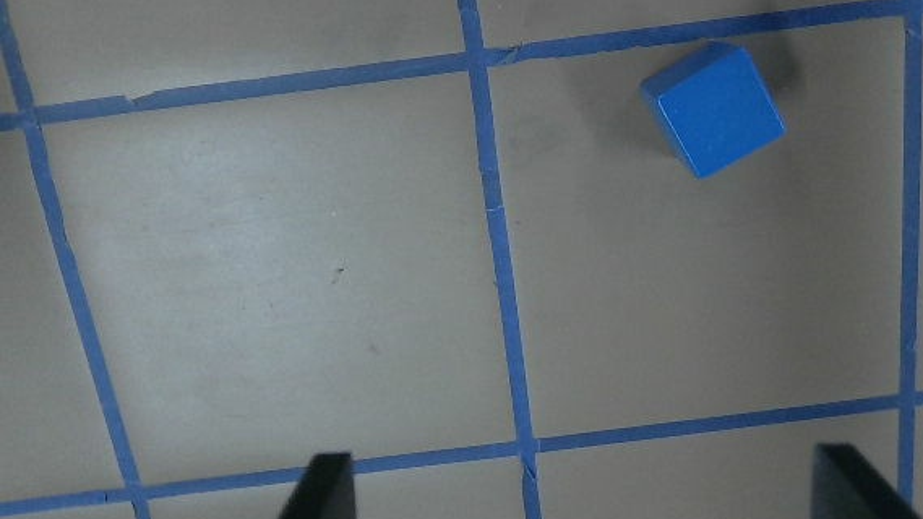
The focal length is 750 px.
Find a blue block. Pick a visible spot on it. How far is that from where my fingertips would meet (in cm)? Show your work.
Where the fingertips would meet: pixel (577, 464), depth ≈ 16.0 cm
Blue block: pixel (711, 104), depth ≈ 36.4 cm
Ahead = object depth − fingertip depth = 36.4 − 16.0 = 20.4 cm
Right of the fingertips ≈ 7.9 cm
Down from the fingertips ≈ -10.0 cm
Straight-line distance = √(ahead² + right² + down²) = √(20.4² + 7.9² + (-10.0)²) = 24.1 cm
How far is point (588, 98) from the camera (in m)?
0.41
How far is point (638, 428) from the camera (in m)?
0.47
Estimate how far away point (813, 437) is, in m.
0.47
